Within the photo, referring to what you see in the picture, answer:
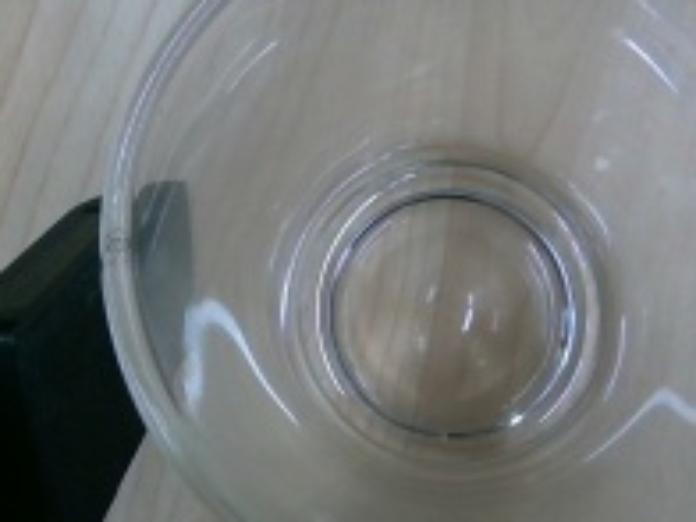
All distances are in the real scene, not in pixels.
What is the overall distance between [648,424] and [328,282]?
67mm

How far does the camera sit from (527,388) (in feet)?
0.503

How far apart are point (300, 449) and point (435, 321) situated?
0.122 ft

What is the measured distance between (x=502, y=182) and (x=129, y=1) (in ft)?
0.306

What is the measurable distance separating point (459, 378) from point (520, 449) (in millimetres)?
18

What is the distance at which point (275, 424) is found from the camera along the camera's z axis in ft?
0.470

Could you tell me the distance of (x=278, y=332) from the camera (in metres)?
0.151

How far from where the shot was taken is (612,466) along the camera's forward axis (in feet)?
0.452

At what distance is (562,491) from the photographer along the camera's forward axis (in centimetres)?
13.6

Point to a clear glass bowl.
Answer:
(488, 246)

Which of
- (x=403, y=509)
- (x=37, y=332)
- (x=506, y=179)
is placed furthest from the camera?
(x=506, y=179)

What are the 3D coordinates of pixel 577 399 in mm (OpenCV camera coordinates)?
(45, 27, 150)

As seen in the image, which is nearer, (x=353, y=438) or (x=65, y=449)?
(x=65, y=449)

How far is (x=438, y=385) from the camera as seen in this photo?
156 mm

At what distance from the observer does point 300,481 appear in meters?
0.137

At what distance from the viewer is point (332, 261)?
159mm

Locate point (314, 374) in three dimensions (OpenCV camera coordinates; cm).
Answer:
(-0.6, 2.2, 15.5)
